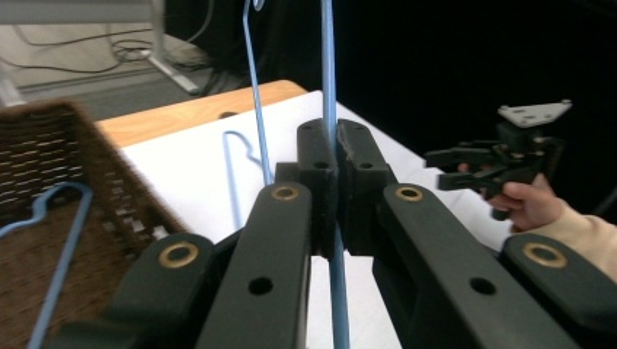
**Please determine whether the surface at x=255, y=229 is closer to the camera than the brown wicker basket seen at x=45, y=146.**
yep

